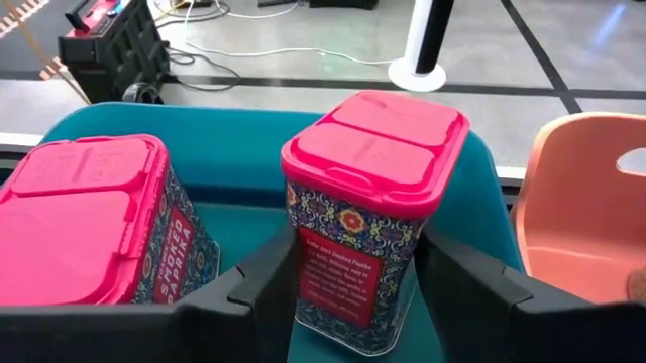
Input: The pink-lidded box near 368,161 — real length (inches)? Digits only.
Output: 3.9
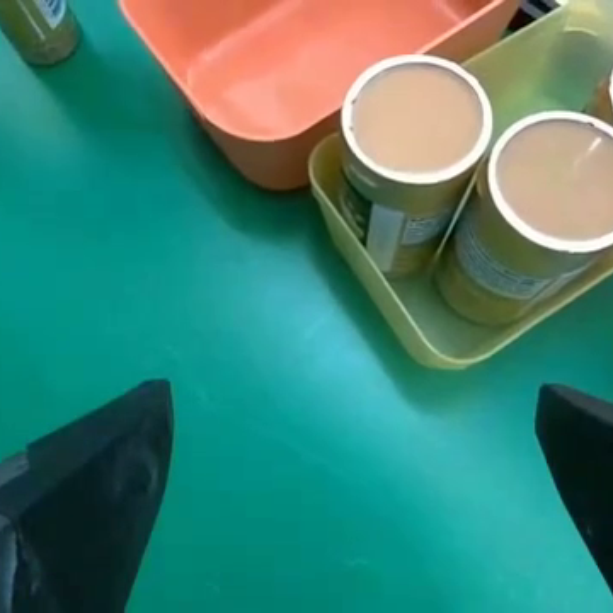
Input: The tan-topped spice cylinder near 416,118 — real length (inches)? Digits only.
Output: 3.3
